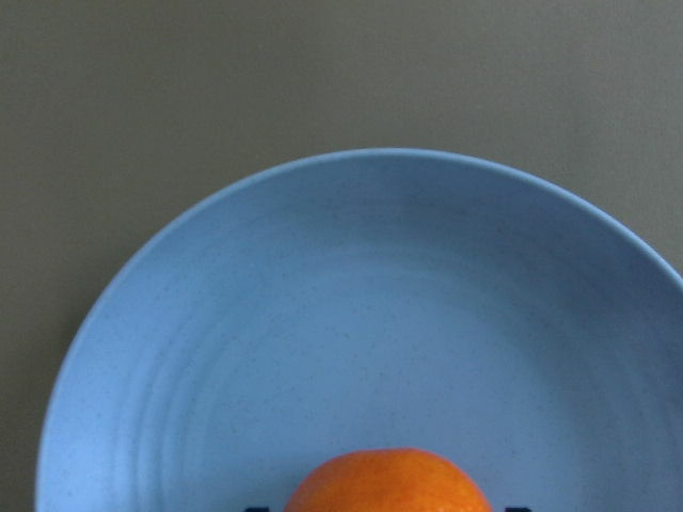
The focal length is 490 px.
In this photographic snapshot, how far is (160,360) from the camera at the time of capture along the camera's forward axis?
0.178 metres

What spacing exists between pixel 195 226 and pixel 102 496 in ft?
0.328

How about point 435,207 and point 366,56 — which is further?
point 366,56

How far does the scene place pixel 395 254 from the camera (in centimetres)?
17.4

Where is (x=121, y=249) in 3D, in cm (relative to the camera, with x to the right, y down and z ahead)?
(-8.6, -0.2, 19.2)

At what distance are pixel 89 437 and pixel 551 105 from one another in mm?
198

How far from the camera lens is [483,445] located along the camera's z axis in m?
0.172

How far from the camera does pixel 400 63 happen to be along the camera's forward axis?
182mm

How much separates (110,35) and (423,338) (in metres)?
0.169

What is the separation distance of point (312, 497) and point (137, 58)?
172 millimetres

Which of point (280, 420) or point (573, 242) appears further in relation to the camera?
point (280, 420)

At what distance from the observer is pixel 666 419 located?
15.5 centimetres

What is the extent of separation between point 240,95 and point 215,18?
32mm

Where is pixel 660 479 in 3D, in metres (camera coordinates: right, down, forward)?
(0.102, 0.073, 0.158)

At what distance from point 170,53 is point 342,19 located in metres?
0.068

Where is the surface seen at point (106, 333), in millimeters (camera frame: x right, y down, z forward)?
(-79, 26, 165)

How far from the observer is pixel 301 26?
18.6 cm

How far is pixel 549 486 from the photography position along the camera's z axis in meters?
0.169

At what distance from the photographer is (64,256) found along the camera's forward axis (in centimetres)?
19.5

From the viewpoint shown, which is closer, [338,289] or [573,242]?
[573,242]

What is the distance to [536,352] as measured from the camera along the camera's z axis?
0.169m
